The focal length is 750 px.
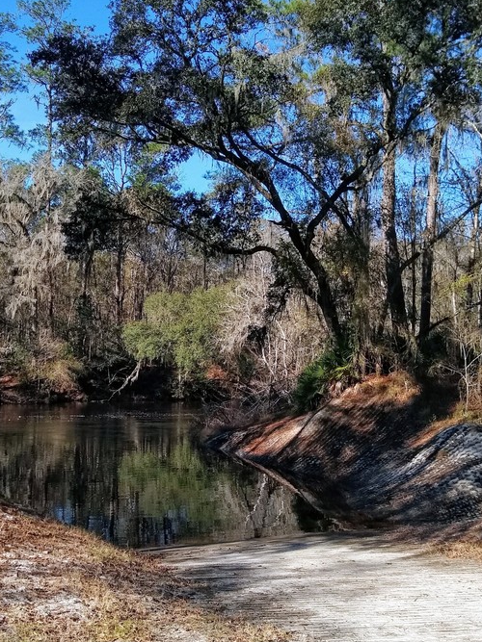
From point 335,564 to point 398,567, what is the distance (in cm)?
88

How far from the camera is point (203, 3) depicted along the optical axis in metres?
18.0

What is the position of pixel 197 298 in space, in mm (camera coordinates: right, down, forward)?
(-2539, -1266, 43324)

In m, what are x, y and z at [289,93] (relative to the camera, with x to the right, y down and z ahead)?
(1.24, -5.83, 19.49)

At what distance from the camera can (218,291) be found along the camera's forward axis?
42427 millimetres

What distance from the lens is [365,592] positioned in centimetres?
847

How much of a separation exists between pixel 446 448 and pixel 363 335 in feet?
22.0

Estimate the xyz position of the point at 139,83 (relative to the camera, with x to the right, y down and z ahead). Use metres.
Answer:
(-2.53, -5.89, 18.74)

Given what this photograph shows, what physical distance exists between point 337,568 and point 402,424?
11.2 m

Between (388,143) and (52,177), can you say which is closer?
(388,143)

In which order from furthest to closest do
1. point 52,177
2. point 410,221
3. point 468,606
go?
point 52,177 → point 410,221 → point 468,606

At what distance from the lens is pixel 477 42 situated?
65.5 feet

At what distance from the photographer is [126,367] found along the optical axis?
48272 millimetres

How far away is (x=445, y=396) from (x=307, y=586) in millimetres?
13667

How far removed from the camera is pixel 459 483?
52.7ft

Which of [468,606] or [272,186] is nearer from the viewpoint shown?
[468,606]

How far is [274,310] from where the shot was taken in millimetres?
30050

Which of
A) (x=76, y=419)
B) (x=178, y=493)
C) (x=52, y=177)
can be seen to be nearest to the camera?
(x=178, y=493)

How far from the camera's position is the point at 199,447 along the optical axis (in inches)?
1217

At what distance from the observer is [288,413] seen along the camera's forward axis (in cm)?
2905

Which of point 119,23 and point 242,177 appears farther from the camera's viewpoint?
point 242,177

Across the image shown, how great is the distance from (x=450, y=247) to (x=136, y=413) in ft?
73.9

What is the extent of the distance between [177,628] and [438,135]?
782 inches
